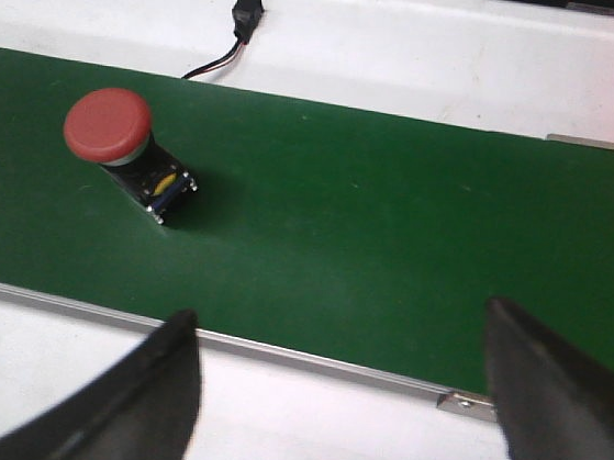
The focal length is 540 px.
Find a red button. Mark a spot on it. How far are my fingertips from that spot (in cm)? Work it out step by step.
Where the fingertips would meet: pixel (349, 346), depth ≈ 11.7 cm
Red button: pixel (109, 122), depth ≈ 22.9 cm
Forward = object depth - fingertip depth = 22.9 - 11.7 = 11.2 cm
Right of the fingertips ≈ -9.8 cm
Down from the fingertips ≈ -6.4 cm
Total distance = sqrt(forward^2 + right^2 + down^2) = sqrt(11.2^2 + (-9.8)^2 + (-6.4)^2) = 16.2 cm
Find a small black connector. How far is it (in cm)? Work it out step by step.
Pixel: (247, 10)
Opposite edges: (232, 13), (257, 22)
Size in pixels = sqrt((257 - 232)^2 + (22 - 13)^2) = 27 px
Actual size ≈ 2.2 cm
Depth = focal length * actual size / size in pixels = 540 * 2.2 / 27 = 44.0 cm
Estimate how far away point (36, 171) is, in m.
0.317
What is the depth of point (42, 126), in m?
0.330
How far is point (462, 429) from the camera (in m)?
0.312
